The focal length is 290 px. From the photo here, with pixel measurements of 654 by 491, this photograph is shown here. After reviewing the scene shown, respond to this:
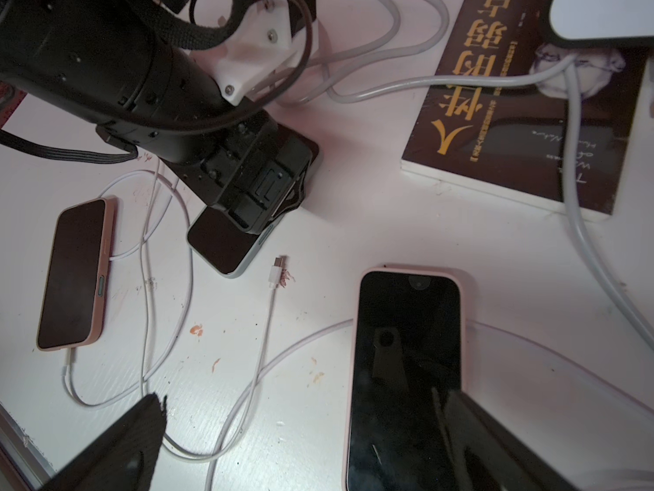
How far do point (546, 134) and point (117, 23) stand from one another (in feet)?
0.94

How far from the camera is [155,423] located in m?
0.09

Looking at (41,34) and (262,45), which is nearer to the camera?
(41,34)

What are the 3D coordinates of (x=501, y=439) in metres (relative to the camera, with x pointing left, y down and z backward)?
(-0.042, 0.044, -0.077)

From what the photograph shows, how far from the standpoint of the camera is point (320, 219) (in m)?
0.27

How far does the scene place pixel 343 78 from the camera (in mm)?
315

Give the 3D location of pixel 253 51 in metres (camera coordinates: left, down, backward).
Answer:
(0.046, -0.112, -0.177)

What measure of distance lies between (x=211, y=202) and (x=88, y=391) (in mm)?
229

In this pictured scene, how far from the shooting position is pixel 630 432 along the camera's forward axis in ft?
0.64

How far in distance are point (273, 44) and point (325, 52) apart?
0.579 feet

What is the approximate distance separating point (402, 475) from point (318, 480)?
0.194 ft

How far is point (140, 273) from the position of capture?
286 mm

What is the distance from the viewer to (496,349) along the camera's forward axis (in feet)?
0.71

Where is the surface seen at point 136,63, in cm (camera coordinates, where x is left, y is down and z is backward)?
(8.4, -7.4, -12.0)

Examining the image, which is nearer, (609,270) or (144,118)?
(144,118)

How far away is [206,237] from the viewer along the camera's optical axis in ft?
0.90

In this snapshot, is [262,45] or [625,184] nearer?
[262,45]

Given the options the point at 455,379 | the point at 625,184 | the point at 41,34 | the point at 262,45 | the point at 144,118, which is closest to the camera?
the point at 41,34

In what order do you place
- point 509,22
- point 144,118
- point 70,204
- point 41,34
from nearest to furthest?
point 41,34 < point 144,118 < point 509,22 < point 70,204

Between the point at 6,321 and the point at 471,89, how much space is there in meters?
0.53

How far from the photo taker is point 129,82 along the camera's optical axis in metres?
0.12

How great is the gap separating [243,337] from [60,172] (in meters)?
0.34

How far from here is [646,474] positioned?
18.8cm
